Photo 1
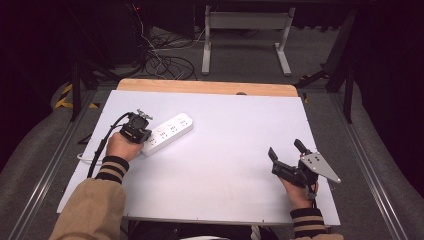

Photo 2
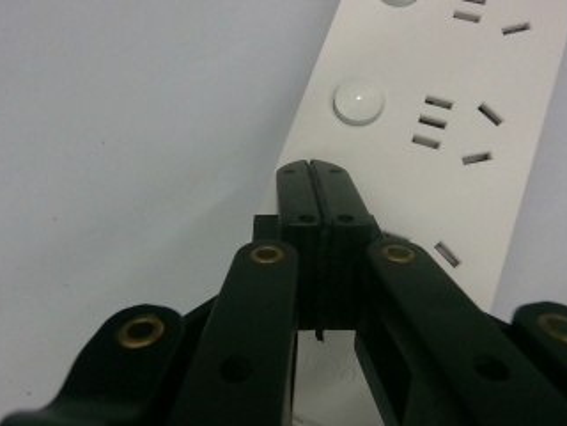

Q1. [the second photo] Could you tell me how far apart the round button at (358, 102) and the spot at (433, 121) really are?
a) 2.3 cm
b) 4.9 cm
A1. a) 2.3 cm

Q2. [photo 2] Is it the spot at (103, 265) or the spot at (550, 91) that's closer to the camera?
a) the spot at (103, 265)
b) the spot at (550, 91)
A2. b) the spot at (550, 91)

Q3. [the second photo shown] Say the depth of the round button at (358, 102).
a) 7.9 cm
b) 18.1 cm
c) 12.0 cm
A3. c) 12.0 cm

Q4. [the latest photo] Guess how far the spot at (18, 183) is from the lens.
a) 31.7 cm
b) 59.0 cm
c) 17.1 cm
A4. c) 17.1 cm

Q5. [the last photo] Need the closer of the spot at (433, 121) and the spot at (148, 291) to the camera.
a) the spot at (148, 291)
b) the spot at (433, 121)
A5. b) the spot at (433, 121)

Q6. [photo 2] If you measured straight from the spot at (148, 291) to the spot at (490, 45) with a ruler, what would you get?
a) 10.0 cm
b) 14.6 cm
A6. b) 14.6 cm

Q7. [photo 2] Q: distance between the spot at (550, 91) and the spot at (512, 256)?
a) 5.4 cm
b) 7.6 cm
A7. a) 5.4 cm

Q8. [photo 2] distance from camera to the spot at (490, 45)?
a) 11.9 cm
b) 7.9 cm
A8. a) 11.9 cm

